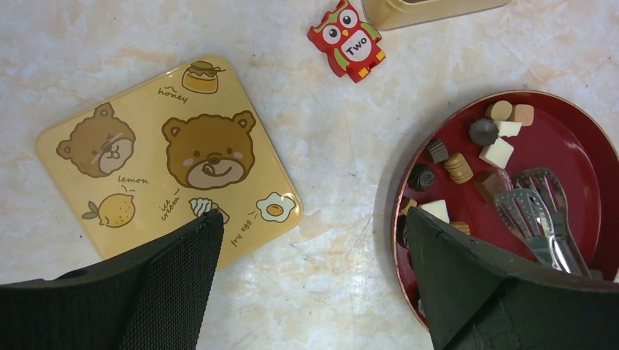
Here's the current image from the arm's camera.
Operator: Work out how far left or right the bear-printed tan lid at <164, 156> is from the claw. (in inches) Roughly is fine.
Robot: The left/right gap between the gripper fingers and the bear-printed tan lid at <164, 156> measures 5 inches left.
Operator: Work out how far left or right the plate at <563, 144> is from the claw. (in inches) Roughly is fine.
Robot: The left/right gap between the gripper fingers and the plate at <563, 144> measures 12 inches right.
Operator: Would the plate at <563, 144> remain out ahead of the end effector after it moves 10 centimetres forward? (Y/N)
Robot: Y
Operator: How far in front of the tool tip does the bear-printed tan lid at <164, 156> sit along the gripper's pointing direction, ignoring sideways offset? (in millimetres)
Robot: The remaining forward travel before the fingers are even with the bear-printed tan lid at <164, 156> is 114 millimetres.
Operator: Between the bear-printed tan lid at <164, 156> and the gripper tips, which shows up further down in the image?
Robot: The gripper tips are further down in the image.
